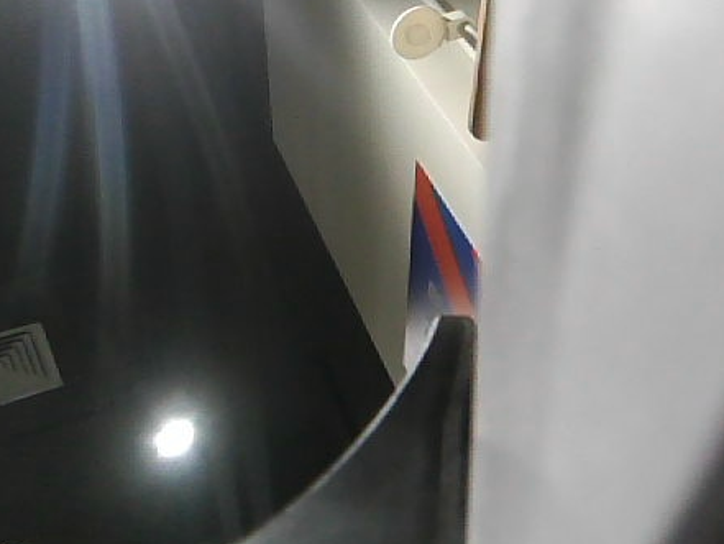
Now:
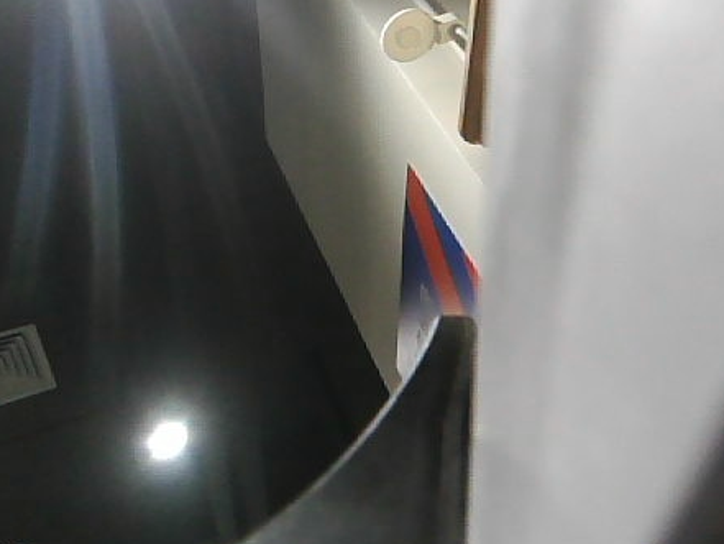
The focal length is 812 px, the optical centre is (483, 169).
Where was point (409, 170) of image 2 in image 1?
[417, 167]
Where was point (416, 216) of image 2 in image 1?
[424, 212]
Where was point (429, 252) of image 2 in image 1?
[438, 249]
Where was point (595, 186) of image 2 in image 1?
moved
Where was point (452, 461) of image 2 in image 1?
on the gripper
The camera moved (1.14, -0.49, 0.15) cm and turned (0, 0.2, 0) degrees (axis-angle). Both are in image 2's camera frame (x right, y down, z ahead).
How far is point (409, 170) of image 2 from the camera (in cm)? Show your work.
Match in image 1: (417, 167)
Lens distortion: small
Without the rotation = (417, 167) rotated by (0, -0.2, 0) degrees = (414, 167)
Disparity in x = 414 - 409 = 5 px, too small to triangulate
Depth ≈ 158.1 cm
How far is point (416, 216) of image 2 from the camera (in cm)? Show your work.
Match in image 1: (424, 212)
Lens distortion: small
Without the rotation = (424, 212) rotated by (0, -0.2, 0) degrees = (421, 212)
Disparity in x = 421 - 416 = 5 px, too small to triangulate
Depth ≈ 161.3 cm
